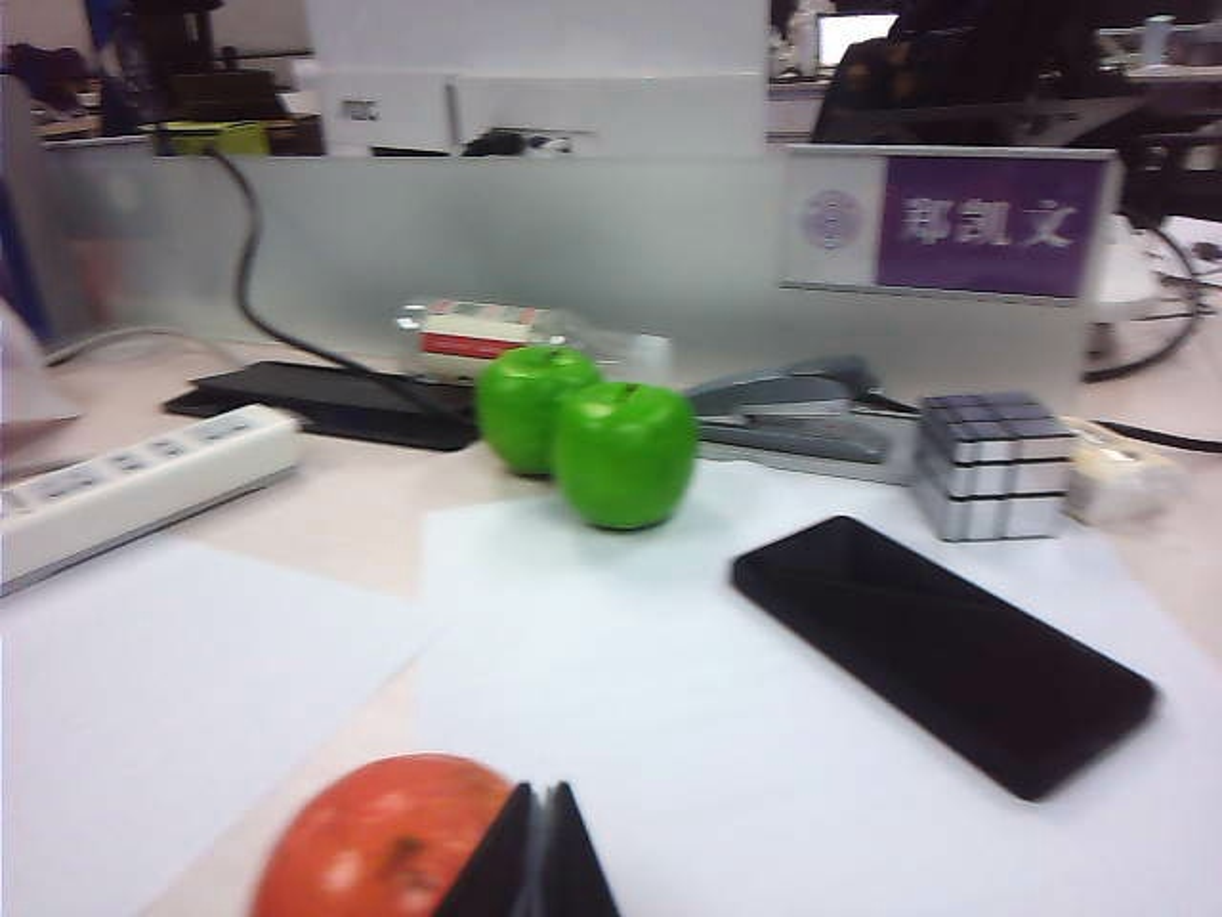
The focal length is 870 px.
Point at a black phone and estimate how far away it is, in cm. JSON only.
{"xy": [940, 648], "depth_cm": 35.2}
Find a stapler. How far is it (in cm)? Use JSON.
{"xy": [793, 413], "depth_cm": 53.4}
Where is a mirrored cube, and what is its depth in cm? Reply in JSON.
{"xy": [991, 465], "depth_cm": 42.5}
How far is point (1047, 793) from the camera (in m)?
0.294
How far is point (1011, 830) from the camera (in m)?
0.286
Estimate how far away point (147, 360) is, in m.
0.777
